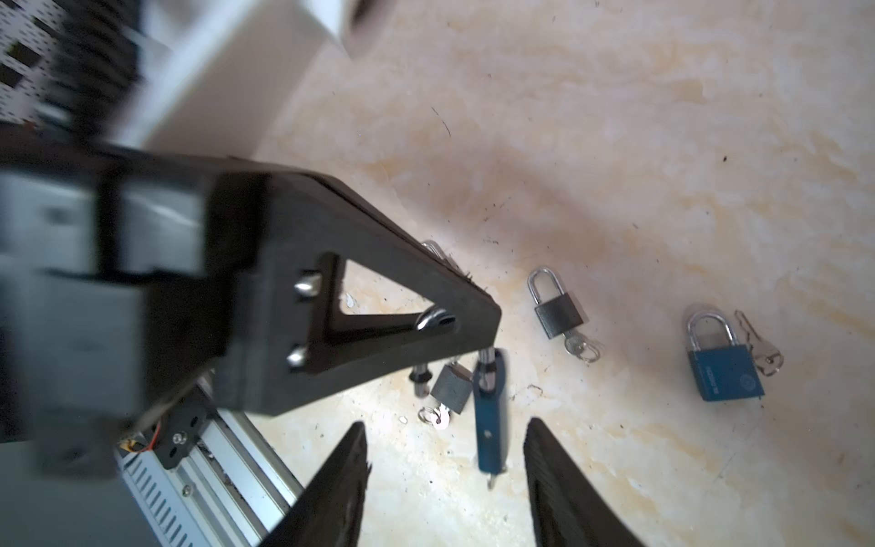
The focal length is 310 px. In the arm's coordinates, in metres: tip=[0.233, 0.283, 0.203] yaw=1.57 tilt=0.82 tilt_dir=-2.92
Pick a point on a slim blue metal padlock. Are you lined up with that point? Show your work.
Slim blue metal padlock: pixel (491, 415)
Spot straight below the gripper: (490, 400)
Offset right in the picture ~ 0.014 m
Offset up in the picture ~ 0.005 m (as if seen from straight overhead; perspective puts the point's pixel below the landing spot)
Picture right, in the arm's axes = (cos(yaw), sin(yaw)) = (cos(1.57), sin(1.57)) = (0.001, 1.000)
Picture up, in the arm's axes = (-sin(yaw), cos(yaw)) = (-1.000, 0.001)
Move = offset right * picture right + offset up * picture up = 0.014 * (0.001, 1.000) + 0.005 * (-1.000, 0.001) = (-0.005, 0.014) m
Goal = tip + move = (0.233, 0.283) + (-0.005, 0.014) = (0.228, 0.297) m
Length of the move = sqrt((-0.005)**2 + 0.014**2) = 0.015 m
Lined up (within 0.02 m)? 0.015 < 0.02, so yes
